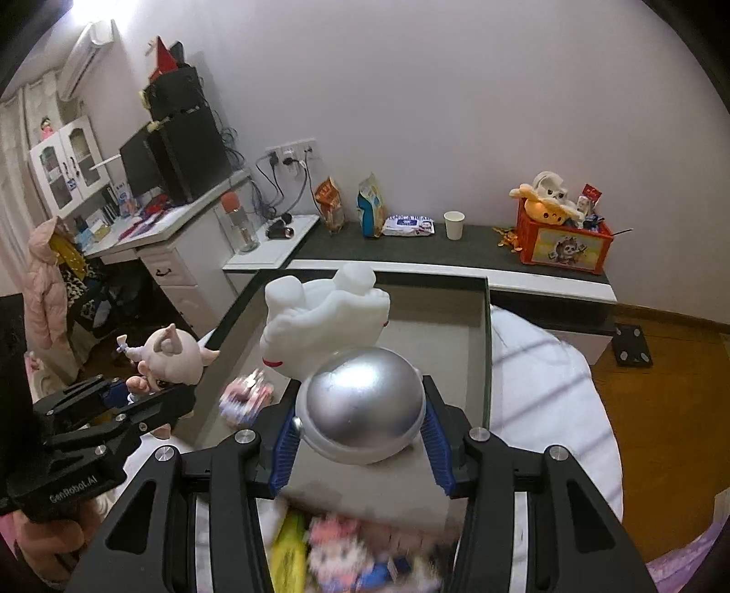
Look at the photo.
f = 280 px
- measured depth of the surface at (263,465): 0.07 m
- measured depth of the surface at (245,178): 1.12 m
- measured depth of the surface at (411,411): 0.09 m
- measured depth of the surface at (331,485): 0.21 m
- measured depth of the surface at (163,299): 1.59 m
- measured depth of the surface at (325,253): 1.04 m
